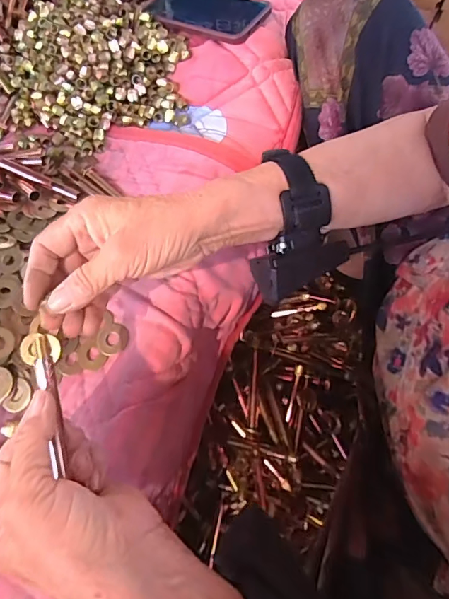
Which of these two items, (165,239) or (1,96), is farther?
(1,96)

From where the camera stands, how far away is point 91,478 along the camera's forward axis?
0.952 ft

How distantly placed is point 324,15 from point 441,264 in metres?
0.253

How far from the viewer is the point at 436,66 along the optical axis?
38.8 centimetres

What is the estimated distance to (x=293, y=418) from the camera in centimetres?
58.0

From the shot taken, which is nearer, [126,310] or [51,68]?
[126,310]

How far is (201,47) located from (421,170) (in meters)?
0.292

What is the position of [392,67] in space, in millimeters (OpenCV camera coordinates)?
(156, -216, 383)

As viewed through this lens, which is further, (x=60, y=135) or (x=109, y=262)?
(x=60, y=135)

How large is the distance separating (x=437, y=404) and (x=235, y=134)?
0.954 feet

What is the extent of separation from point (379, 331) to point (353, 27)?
282 millimetres

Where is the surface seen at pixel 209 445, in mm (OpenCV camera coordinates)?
(-23, 161, 585)

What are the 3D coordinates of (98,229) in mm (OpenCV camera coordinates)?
(-85, -48, 283)

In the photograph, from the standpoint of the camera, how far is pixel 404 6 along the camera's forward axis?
0.375 meters

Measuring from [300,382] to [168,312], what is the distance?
255 millimetres

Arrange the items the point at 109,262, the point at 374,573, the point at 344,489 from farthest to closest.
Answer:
the point at 344,489, the point at 374,573, the point at 109,262

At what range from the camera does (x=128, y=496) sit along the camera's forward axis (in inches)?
11.04

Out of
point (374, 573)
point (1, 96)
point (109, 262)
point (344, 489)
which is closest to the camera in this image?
point (109, 262)

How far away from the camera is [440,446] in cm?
36.9

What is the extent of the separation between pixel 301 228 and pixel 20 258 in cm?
24.8

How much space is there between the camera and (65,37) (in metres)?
0.431

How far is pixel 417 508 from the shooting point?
393 millimetres

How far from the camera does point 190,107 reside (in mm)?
459
